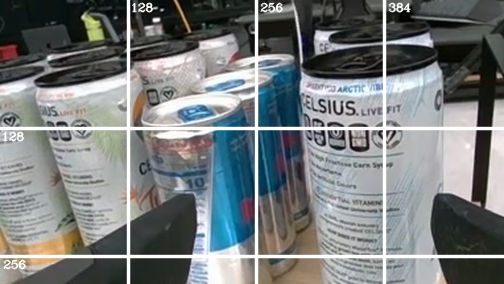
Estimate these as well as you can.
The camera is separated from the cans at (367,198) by 17 cm.
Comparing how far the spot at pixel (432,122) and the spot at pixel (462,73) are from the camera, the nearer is the spot at pixel (432,122).
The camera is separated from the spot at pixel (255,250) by 24 cm.
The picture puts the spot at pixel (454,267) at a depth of 9 cm.
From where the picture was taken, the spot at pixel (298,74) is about 28 cm away.
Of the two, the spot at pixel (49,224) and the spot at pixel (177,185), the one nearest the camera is the spot at pixel (177,185).
